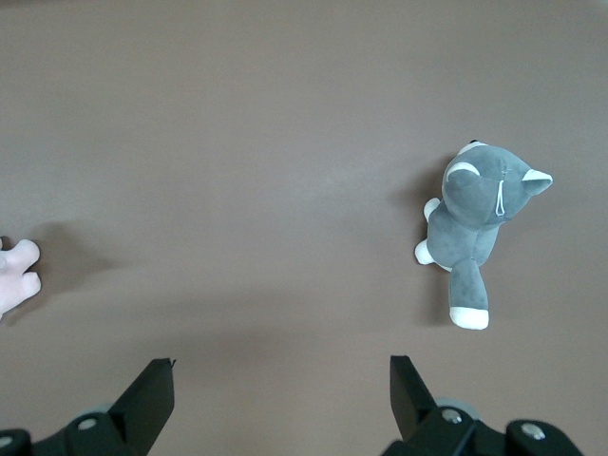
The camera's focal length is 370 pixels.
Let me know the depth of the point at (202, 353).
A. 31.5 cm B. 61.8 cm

B

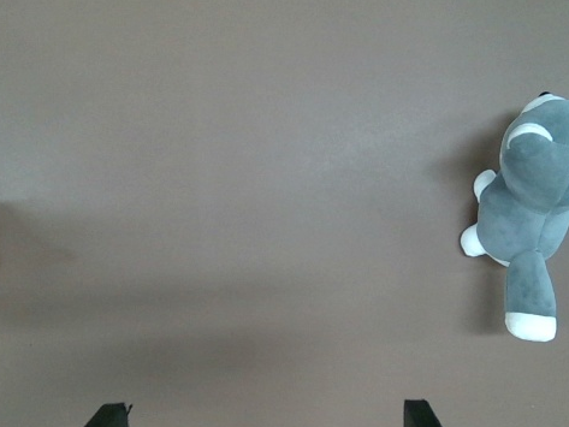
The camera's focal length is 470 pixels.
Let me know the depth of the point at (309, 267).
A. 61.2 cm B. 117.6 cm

A

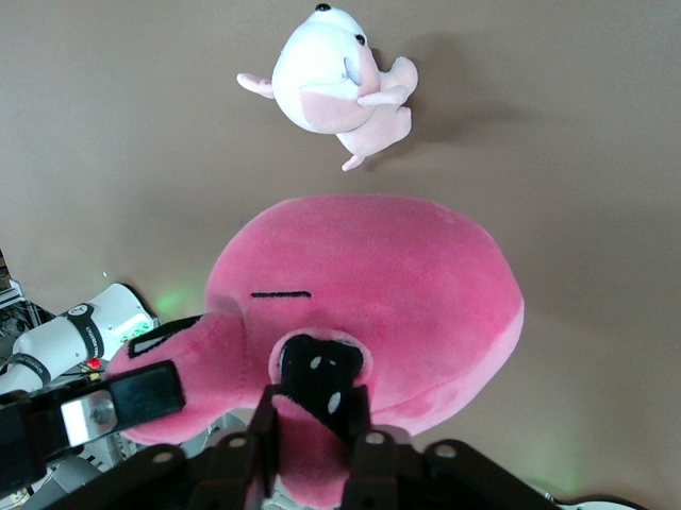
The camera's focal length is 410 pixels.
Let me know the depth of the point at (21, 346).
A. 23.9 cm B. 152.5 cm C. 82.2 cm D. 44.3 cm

C

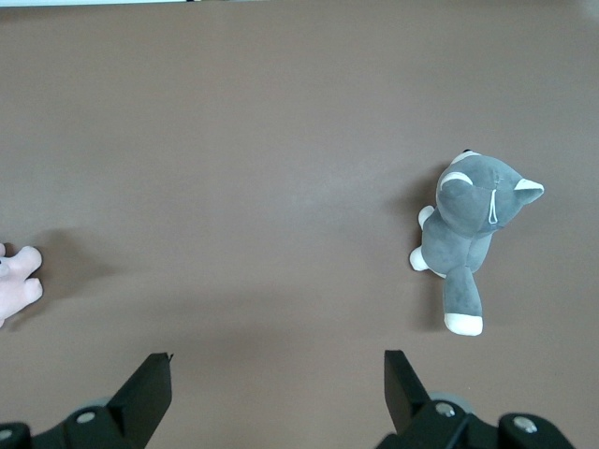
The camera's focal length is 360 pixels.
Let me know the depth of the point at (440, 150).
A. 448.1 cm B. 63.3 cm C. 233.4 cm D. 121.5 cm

B

